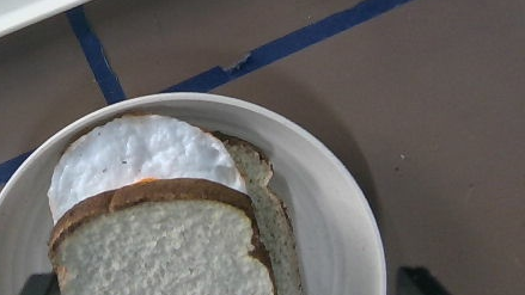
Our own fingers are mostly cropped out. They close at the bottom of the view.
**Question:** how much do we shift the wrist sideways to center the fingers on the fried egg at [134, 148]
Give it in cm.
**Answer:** 3.5 centimetres left

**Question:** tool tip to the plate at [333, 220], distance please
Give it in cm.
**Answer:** 13.3 centimetres

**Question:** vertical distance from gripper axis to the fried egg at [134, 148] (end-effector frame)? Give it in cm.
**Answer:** 2.0 centimetres up

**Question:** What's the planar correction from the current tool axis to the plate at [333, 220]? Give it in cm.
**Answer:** 6.2 centimetres right, then 2.1 centimetres down

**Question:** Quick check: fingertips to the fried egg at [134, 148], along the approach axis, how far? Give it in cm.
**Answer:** 9.8 centimetres

